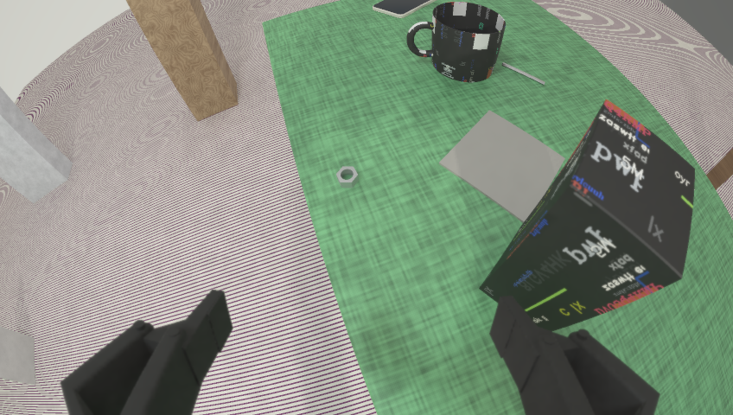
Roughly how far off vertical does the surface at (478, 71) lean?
4 degrees
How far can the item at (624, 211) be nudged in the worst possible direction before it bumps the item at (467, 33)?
8 inches
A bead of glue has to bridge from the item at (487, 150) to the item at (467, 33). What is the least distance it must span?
2 inches
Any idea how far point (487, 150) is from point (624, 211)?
9 inches
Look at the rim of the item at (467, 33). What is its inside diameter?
4 inches
